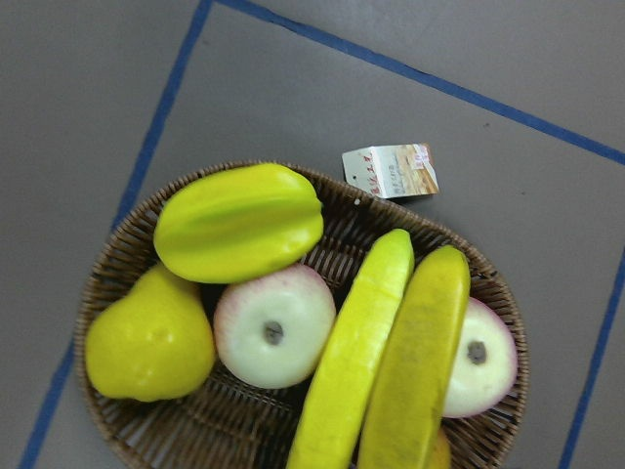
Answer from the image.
**Please tell me the depth of the spot at pixel (429, 50) as seen from the camera. Measure in cm. Answer in JSON.**
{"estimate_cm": 36.5}

**Next: the spot at pixel (453, 254) or the spot at pixel (562, 157), which is closer to the camera? Answer in JSON.**
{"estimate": "spot at pixel (453, 254)"}

**Measure the straight-line distance from the spot at pixel (453, 254) to the spot at pixel (6, 328). Measure in cm. Answer in JSON.**
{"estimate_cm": 30.8}

**How far are the spot at pixel (562, 157) and the spot at pixel (155, 194) from each other, in cm? Answer in JSON.**
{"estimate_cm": 32.6}

**Where along the depth axis is the spot at pixel (33, 446), counting from the camera, in cm? Answer in JSON.**
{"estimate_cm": 31.6}

